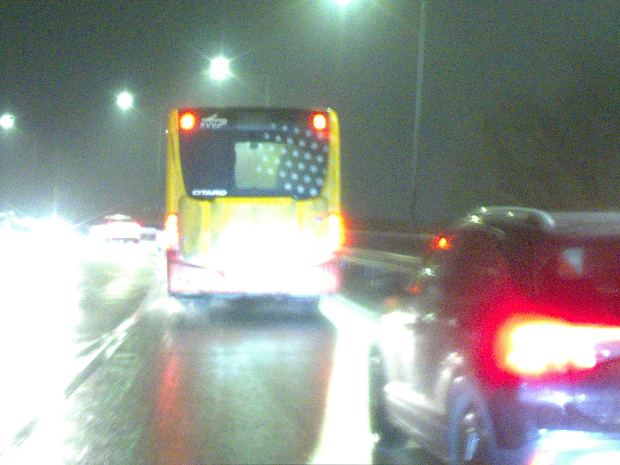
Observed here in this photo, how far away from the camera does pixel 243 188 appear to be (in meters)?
18.4

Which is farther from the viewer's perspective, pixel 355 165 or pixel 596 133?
pixel 596 133

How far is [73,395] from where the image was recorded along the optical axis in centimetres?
1127

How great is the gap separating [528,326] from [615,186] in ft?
66.0

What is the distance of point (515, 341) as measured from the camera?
567 centimetres

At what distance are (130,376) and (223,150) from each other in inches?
239

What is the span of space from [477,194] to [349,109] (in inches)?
936

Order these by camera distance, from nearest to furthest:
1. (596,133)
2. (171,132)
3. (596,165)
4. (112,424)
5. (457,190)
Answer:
(112,424)
(171,132)
(596,165)
(596,133)
(457,190)

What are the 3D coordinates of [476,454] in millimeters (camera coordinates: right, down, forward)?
(747, 989, 5950)

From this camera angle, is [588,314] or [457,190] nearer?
[588,314]

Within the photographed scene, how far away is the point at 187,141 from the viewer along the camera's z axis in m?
18.4

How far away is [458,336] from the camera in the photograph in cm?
707

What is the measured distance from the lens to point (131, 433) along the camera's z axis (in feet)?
31.3

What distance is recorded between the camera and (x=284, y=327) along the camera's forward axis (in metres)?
18.5

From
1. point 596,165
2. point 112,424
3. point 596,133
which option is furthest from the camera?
point 596,133

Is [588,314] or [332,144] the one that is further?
[332,144]

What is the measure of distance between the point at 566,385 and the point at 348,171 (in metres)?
13.5

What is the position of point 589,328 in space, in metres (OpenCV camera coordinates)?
(1.09, 0.37, 5.20)

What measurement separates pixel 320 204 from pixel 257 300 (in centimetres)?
160

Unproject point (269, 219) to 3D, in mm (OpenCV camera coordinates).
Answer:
(-559, -182, 18456)

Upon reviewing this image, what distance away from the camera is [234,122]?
18.4 metres

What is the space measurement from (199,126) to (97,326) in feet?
10.1

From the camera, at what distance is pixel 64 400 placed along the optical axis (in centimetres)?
1123
